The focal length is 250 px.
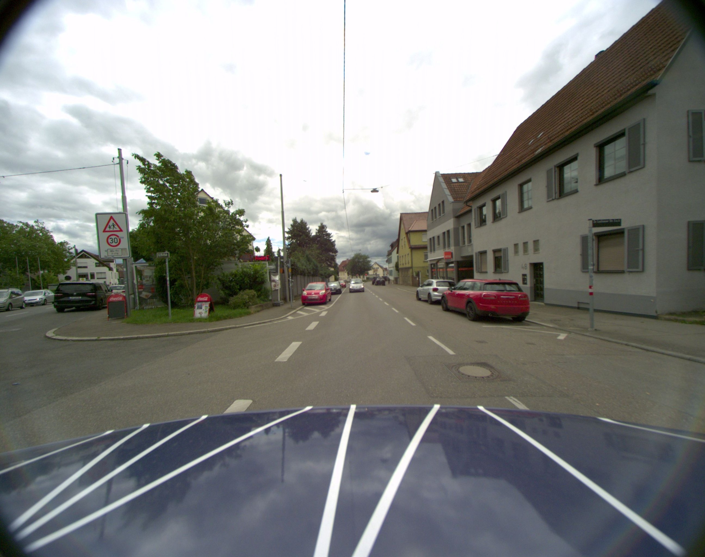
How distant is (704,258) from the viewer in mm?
7087

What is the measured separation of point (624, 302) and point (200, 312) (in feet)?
49.7

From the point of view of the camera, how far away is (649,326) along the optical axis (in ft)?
23.0

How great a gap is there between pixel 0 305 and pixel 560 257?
35679 millimetres

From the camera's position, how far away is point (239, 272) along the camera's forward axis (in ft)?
48.3

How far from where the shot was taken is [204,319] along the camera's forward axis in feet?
32.5

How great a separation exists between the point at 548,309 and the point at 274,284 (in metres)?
14.4

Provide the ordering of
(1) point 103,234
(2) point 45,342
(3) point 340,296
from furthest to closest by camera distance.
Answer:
(3) point 340,296 > (1) point 103,234 > (2) point 45,342

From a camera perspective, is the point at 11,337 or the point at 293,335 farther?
the point at 11,337

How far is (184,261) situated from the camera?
41.0ft

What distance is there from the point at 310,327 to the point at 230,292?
6.97 metres

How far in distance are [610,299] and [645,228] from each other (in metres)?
2.48

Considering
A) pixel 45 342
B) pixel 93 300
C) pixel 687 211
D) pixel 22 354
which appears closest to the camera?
pixel 22 354

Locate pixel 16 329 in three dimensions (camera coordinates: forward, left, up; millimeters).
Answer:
(10326, 14057, -1996)

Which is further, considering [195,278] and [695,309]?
[195,278]

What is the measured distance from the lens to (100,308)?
1640cm

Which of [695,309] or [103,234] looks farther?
[103,234]

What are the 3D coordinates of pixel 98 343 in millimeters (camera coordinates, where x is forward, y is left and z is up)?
(7381, 7609, -1858)

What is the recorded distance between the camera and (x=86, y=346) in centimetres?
731

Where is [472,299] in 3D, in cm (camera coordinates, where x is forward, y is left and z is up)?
(836, -399, -60)

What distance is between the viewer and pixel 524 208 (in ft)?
41.7

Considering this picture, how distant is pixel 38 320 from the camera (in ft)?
41.2

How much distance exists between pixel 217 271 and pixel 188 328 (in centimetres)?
442
